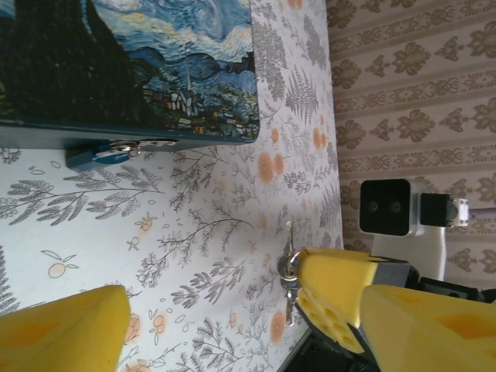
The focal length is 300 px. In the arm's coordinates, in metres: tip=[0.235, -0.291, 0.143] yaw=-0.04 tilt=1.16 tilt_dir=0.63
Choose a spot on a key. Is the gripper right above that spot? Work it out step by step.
Key: pixel (288, 267)
Spot straight below the gripper: (42, 272)
Error right in the image ~ 0.063 m
Error up in the image ~ 0.002 m
Image right, in the arm's axes = (cos(yaw), sin(yaw)) = (cos(-0.04), sin(-0.04)) = (0.999, -0.040)
Image up, in the arm's axes = (-sin(yaw), cos(yaw)) = (0.040, 0.999)
Move = error right * image right + error up * image up = 0.063 * (0.999, -0.040) + 0.002 * (0.040, 0.999) = (0.063, -0.001) m
Goal = tip + move = (0.235, -0.291) + (0.063, -0.001) = (0.298, -0.292) m
Distance to move = sqrt(0.063**2 + (-0.001)**2) = 0.063 m
Lined up (within 0.02 m)? 0.063 >= 0.02, so no
